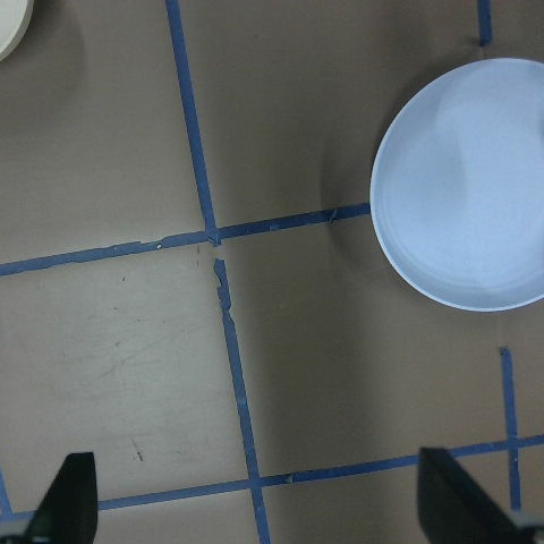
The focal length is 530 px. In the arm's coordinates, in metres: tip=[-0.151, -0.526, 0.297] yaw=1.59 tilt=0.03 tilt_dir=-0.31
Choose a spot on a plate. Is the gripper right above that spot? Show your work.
Plate: at (472, 218)
Where the gripper would land: (231, 290)
Gap right in the picture ≈ 0.204 m
Gap up in the picture ≈ 0.060 m
Picture right, in the arm's axes = (cos(yaw), sin(yaw)) = (cos(1.59), sin(1.59)) = (-0.019, 1.000)
Picture up, in the arm's axes = (-sin(yaw), cos(yaw)) = (-1.000, -0.019)
Move = gap right × picture right + gap up × picture up = 0.204 × (-0.019, 1.000) + 0.060 × (-1.000, -0.019) = (-0.064, 0.203) m
New position = tip + move = (-0.151, -0.526) + (-0.064, 0.203) = (-0.215, -0.323) m
Length of the move = √((-0.064)² + 0.203²) = 0.213 m
Lined up (within 0.02 m)? 0.213 ≥ 0.02, so no
